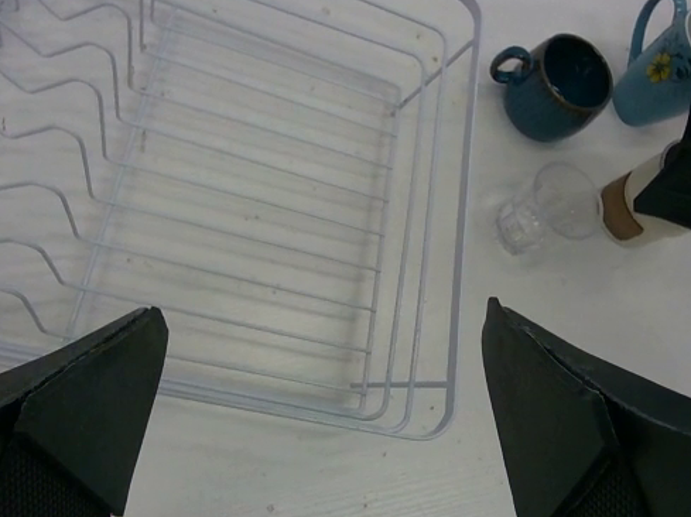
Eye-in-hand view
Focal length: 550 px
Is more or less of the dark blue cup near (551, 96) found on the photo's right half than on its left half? more
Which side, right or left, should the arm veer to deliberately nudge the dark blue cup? right
